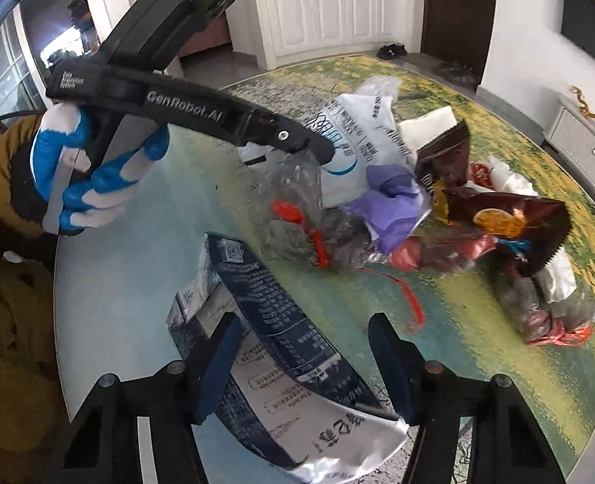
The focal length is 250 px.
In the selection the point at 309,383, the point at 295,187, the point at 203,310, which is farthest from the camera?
the point at 295,187

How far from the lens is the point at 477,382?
6.3 centimetres

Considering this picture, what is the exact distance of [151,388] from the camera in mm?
62

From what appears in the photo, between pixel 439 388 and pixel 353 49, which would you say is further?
pixel 353 49

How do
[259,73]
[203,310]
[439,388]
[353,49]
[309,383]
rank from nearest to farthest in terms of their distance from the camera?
[439,388], [309,383], [203,310], [259,73], [353,49]

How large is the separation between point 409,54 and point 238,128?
2706 millimetres

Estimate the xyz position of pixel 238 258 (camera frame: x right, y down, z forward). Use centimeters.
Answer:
(-3.2, 0.9, 13.4)

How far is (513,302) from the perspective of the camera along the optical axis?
106 mm

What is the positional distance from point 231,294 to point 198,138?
0.207 meters

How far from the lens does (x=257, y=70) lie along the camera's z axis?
1.634 meters

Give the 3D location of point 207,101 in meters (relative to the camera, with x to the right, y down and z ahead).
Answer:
(-0.035, -0.054, 0.083)

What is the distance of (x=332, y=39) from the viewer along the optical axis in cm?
161.9

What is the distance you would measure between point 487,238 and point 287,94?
0.287 metres

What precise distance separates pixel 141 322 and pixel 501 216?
0.211 meters

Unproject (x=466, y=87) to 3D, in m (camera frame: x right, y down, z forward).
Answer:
(1.247, -1.186, 1.328)

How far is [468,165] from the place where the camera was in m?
0.103

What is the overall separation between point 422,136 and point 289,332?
19.3cm

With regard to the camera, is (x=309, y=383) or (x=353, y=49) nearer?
(x=309, y=383)

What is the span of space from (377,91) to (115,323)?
0.900ft

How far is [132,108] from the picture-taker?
0.243 ft

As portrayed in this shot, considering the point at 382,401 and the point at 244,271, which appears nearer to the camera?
the point at 382,401

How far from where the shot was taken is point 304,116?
24.7cm

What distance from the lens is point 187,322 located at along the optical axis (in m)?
0.119
